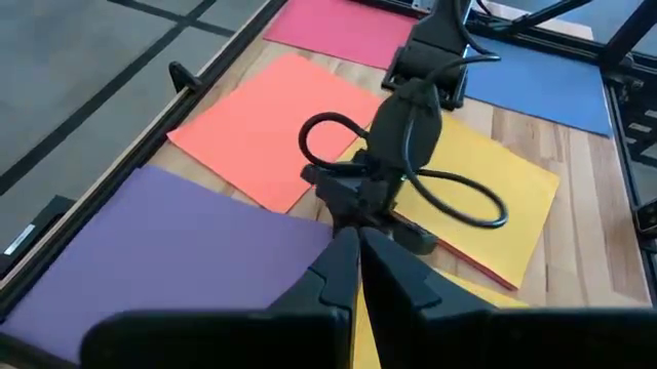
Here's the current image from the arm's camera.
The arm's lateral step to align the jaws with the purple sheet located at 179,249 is 202 mm left.
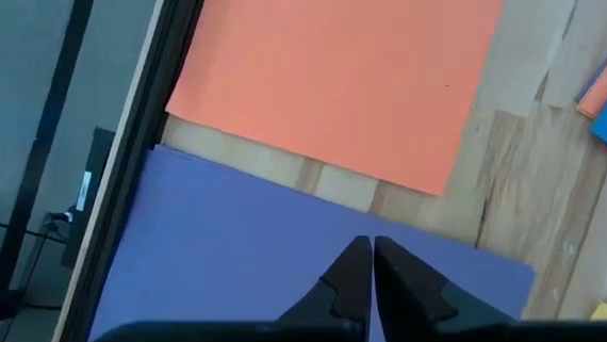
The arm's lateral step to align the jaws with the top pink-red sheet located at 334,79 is 17 mm left.
